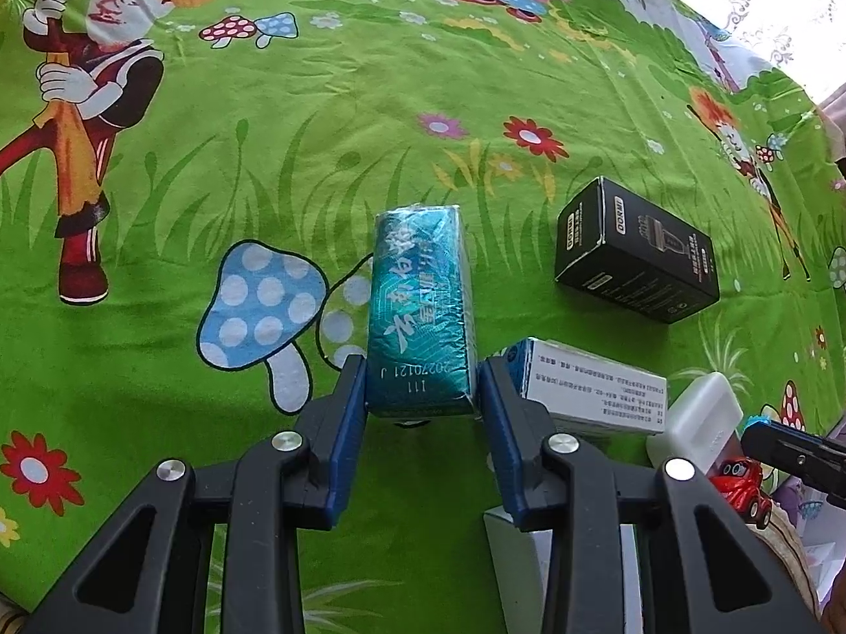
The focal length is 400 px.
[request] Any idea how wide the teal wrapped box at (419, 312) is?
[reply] 1.1 in
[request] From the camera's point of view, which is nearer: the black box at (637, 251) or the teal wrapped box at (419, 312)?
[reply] the teal wrapped box
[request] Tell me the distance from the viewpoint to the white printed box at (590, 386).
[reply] 4.9 in
